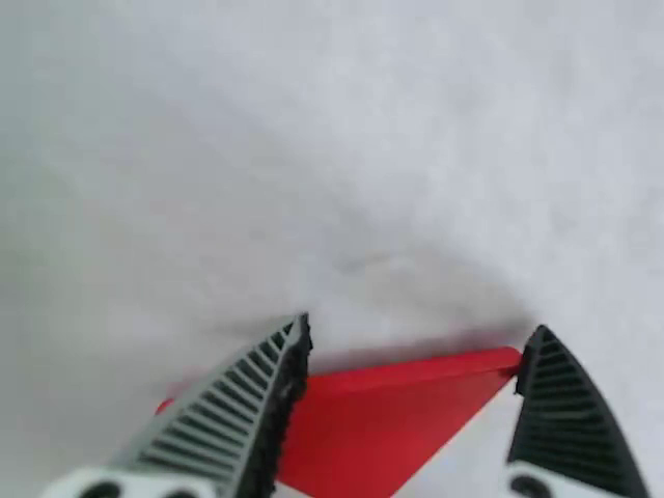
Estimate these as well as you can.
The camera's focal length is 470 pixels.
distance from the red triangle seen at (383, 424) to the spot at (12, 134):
0.111 metres
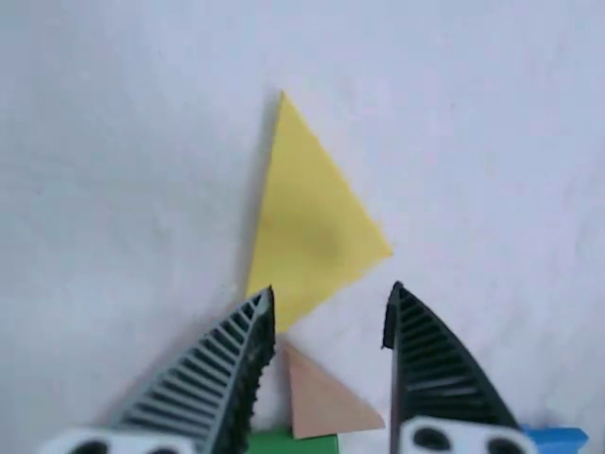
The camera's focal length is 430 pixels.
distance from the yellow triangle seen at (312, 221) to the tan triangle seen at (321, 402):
0.061 metres
